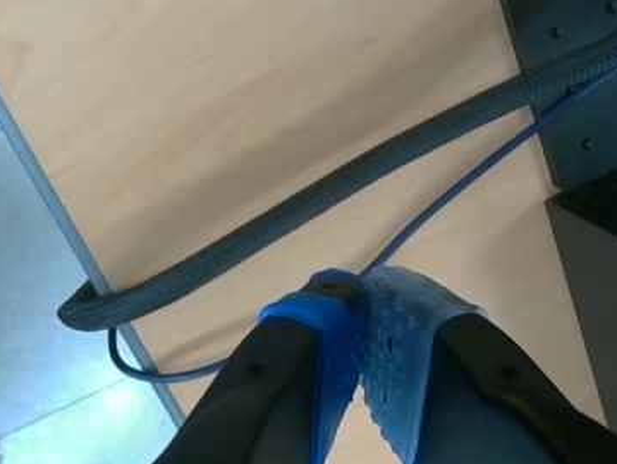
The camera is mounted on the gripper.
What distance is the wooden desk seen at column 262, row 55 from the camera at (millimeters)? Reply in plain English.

The wooden desk seen at column 262, row 55 sits 331 millimeters from the camera.

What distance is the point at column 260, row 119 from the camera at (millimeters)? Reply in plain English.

The point at column 260, row 119 sits 339 millimeters from the camera.

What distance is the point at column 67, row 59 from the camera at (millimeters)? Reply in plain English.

The point at column 67, row 59 sits 318 millimeters from the camera.

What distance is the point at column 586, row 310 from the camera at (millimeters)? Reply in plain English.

The point at column 586, row 310 sits 387 millimeters from the camera.

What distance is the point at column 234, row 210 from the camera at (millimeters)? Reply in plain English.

The point at column 234, row 210 sits 350 millimeters from the camera.

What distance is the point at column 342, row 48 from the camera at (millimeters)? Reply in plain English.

The point at column 342, row 48 sits 337 millimeters from the camera.

